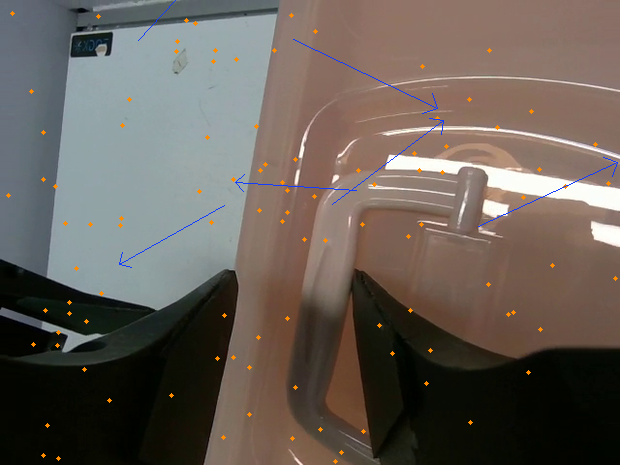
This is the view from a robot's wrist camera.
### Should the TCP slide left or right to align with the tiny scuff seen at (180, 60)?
From what I can see, left.

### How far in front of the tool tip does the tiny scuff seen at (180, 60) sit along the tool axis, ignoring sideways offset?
0.400 meters ahead.

